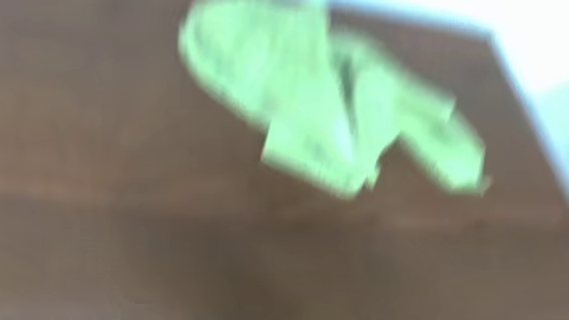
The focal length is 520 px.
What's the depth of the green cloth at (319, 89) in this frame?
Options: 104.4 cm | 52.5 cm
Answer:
52.5 cm
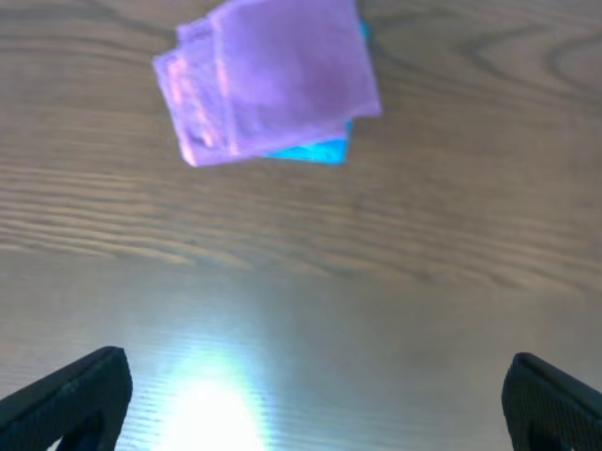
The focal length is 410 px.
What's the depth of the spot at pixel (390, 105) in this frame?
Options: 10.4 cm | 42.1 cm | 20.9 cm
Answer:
42.1 cm
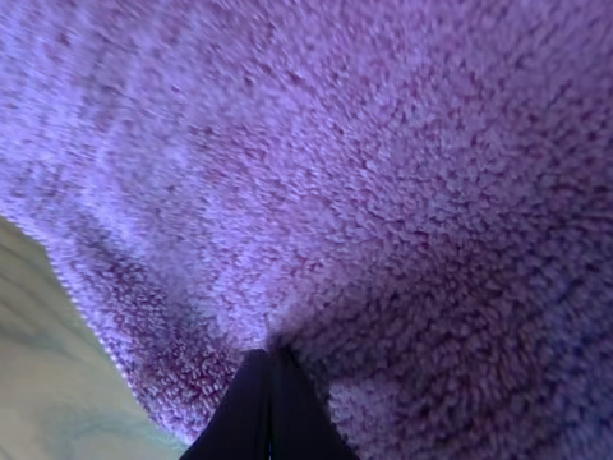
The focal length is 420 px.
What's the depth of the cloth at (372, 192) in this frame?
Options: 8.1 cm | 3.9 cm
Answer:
8.1 cm
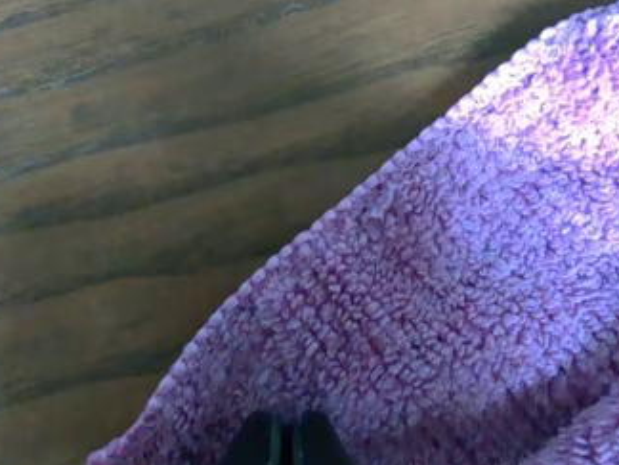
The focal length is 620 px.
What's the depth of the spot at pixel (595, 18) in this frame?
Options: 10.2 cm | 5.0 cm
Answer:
10.2 cm
